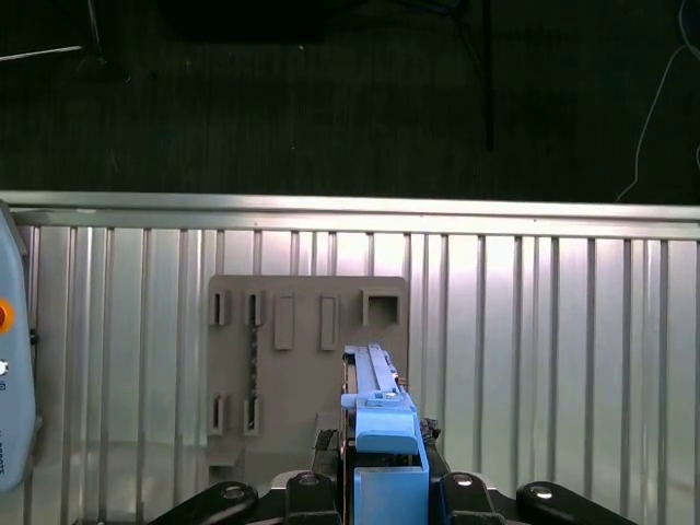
Query: If I drew a straight line from the point at column 7, row 165 to the point at column 211, row 92, how long would it be (feet)? Use a full sentence.
Result: The point at column 7, row 165 and the point at column 211, row 92 sit about 2.1 ft from each other.
Query: If I drew a straight line from the point at column 637, row 339 to the point at column 348, row 153, how long would it be (feet)? Use a full sentence.
Result: The point at column 637, row 339 and the point at column 348, row 153 sit about 3.2 ft from each other.
Query: If I drew a straight line from the point at column 453, row 173 to the point at column 327, row 380, how long would it be (feet)? Use a full sentence.
Result: The point at column 453, row 173 and the point at column 327, row 380 sit about 3.2 ft from each other.
Query: Give me the depth of the point at column 637, row 339. [feet] Use a full sentence.
Result: Judging by eye, the point at column 637, row 339 is 1.5 ft from the camera.
Query: ok so the point at column 211, row 92 and the point at column 509, row 421, which one is further away from the camera in this shot
Use a full sentence.
Result: Comparing how far the point at column 211, row 92 and the point at column 509, row 421 are from the camera, the farther is the point at column 211, row 92.
Query: Estimate how far from the lens the point at column 453, row 173 is. [feet] Use a full sentence.
Result: From the viewpoint of this photo, the point at column 453, row 173 is 4.2 ft away.
